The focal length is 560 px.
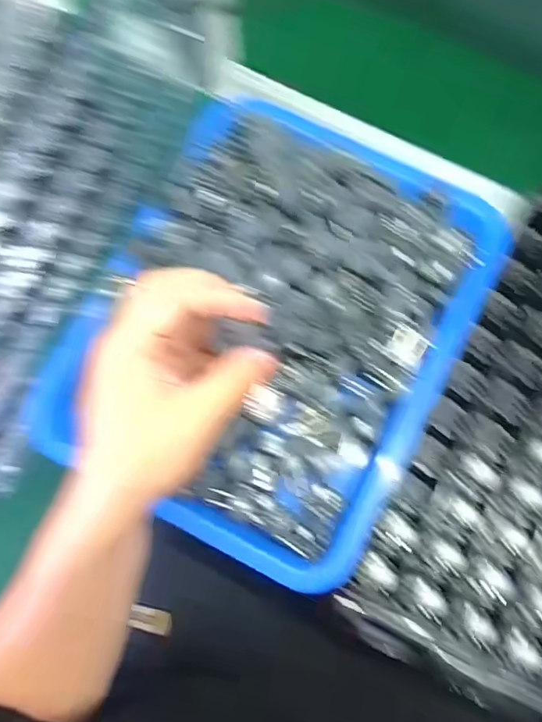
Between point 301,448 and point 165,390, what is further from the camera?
point 301,448

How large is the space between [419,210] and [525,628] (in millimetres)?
314

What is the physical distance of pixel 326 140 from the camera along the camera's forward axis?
45.1cm

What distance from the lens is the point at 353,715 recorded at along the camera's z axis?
405 millimetres

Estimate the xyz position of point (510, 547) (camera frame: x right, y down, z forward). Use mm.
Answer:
(167, 130, 375)

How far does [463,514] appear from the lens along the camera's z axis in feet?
1.278

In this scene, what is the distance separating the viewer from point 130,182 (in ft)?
1.362

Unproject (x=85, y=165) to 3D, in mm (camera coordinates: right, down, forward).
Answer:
(-122, -129, 379)

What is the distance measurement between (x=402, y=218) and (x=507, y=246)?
0.287 feet

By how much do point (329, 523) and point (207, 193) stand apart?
261 millimetres

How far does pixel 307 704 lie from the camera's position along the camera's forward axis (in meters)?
0.417

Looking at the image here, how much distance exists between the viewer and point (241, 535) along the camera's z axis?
386 millimetres

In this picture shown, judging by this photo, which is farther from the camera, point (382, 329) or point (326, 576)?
point (382, 329)

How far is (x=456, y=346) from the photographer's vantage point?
1.355ft

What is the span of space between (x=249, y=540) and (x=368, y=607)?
0.093 m

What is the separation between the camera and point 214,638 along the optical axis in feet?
1.474

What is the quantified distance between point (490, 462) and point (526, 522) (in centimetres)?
5.1

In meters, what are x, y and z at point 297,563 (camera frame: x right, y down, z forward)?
(0.019, 0.141, 0.379)

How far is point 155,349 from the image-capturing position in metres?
0.293

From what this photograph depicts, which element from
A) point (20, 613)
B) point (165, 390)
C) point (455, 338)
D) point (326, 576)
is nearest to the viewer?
point (165, 390)

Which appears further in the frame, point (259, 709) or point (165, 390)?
point (259, 709)

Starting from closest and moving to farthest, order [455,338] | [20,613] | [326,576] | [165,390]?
[165,390] → [20,613] → [326,576] → [455,338]

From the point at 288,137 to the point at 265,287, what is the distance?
0.132 meters
